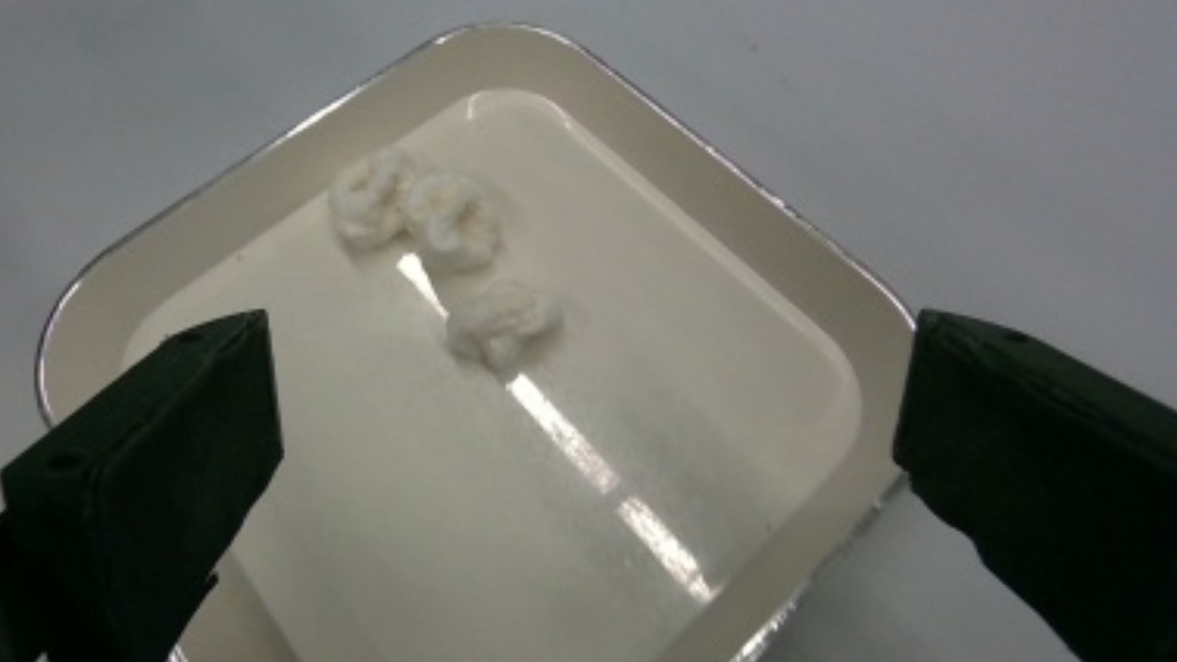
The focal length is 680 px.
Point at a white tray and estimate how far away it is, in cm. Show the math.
Pixel: (591, 510)
Edge pixels: (215, 590), (796, 217)
Apparent span = sqrt((796 - 215)**2 + (590 - 217)**2) = 690 px
Real span ~ 14.6 cm
Distance from the camera = focal length * real span / apparent span = 680 * 14.6 / 690 = 14.4 cm
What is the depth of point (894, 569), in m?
0.134
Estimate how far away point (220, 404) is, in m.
0.078
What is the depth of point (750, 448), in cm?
14.4
